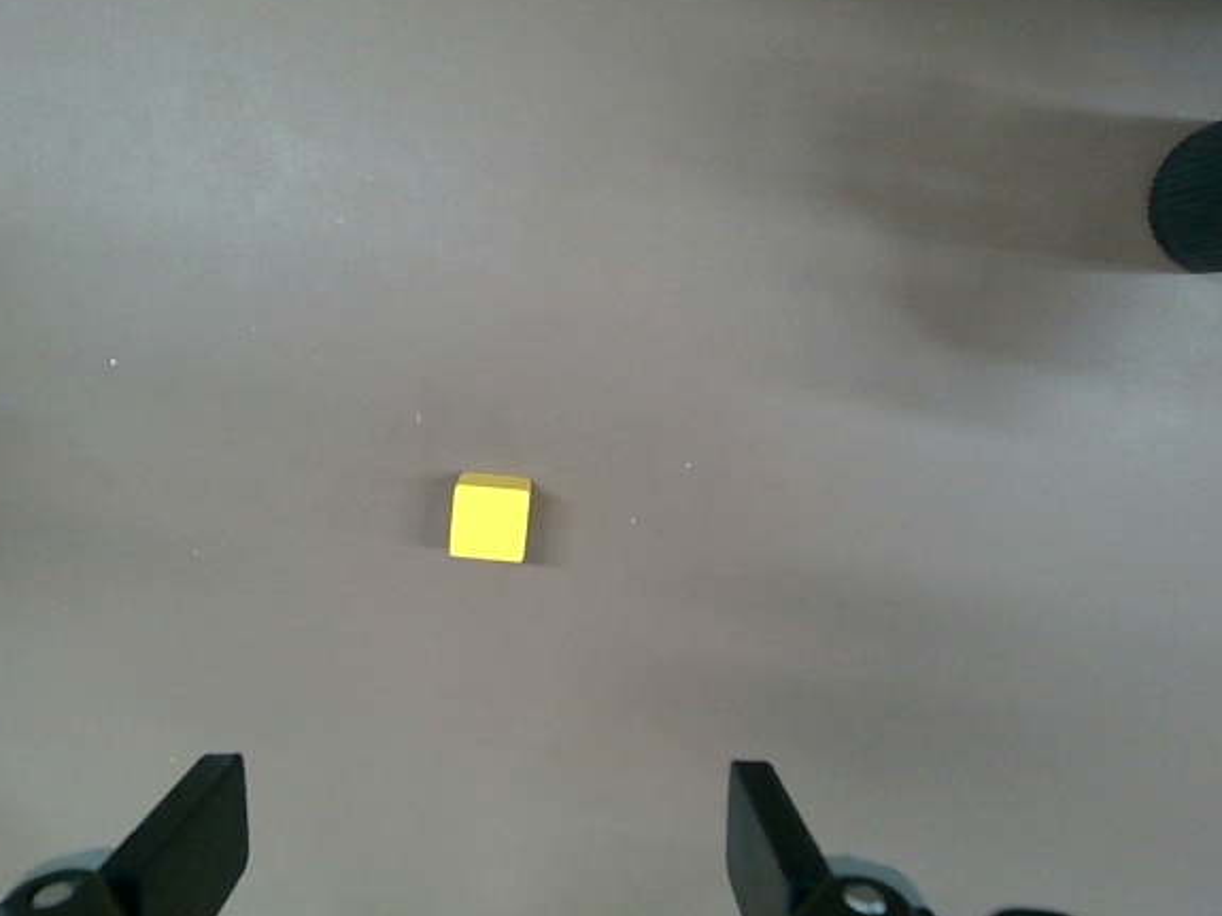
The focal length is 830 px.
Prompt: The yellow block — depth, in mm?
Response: 551

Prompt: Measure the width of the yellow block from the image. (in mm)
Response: 50

